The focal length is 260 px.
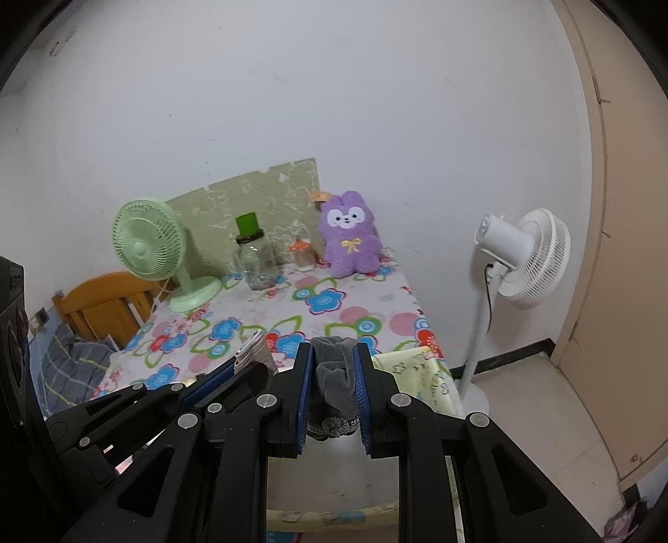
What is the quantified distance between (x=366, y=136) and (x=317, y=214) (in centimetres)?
25.1

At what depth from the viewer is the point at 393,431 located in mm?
70

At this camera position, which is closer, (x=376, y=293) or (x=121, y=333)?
(x=376, y=293)

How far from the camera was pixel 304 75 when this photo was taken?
49.0 cm

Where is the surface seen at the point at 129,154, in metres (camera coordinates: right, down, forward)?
(-0.644, -0.420, 0.545)

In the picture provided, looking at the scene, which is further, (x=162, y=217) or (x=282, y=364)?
(x=162, y=217)

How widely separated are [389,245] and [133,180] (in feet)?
2.775

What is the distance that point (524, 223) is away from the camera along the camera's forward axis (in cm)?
55.7

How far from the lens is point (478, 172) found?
23.96 inches

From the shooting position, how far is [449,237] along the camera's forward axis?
2.334ft

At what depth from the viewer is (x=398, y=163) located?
2.009ft

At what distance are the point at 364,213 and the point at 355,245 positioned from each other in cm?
9.1

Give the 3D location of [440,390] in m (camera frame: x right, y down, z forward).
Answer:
(0.092, 0.088, 0.192)

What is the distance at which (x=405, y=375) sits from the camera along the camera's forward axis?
24.7 cm

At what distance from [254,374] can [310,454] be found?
0.183 meters

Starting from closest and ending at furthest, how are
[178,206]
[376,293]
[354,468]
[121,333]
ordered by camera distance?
[354,468] → [376,293] → [178,206] → [121,333]

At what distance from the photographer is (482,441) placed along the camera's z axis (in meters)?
0.056

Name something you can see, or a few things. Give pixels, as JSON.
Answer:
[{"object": "lace cuff", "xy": [332, 376]}]
